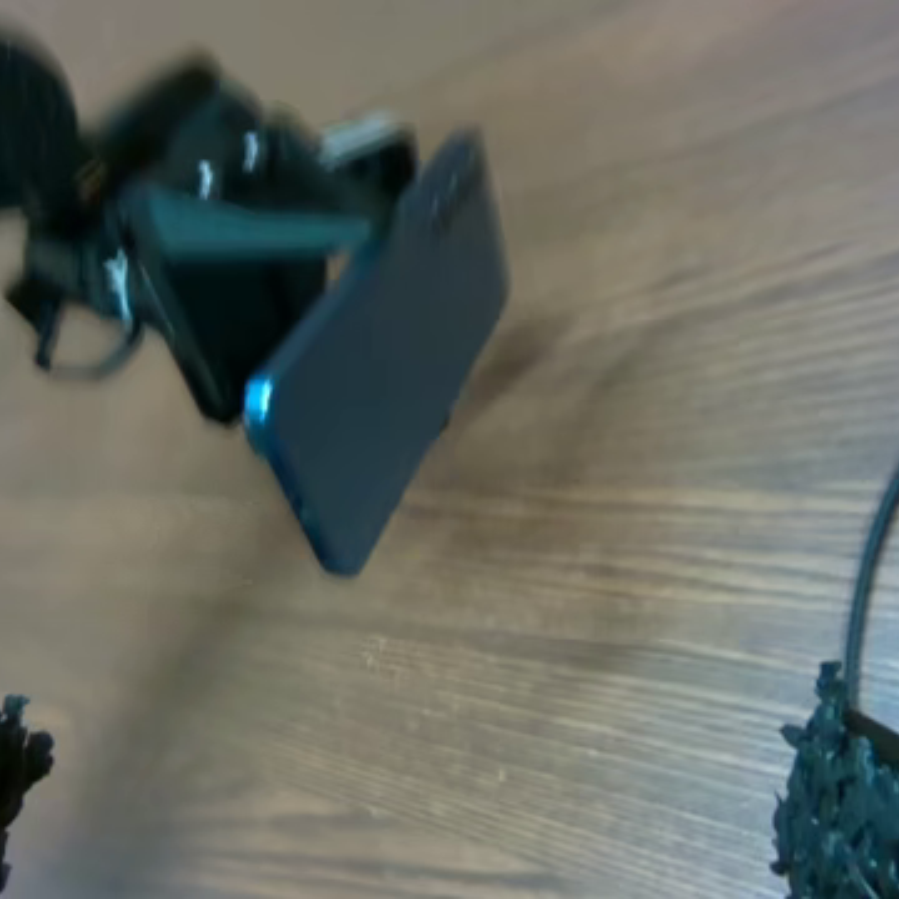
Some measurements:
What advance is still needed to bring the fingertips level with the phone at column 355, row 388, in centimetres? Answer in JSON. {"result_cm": 14.7}
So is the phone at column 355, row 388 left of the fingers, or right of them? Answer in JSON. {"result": "left"}
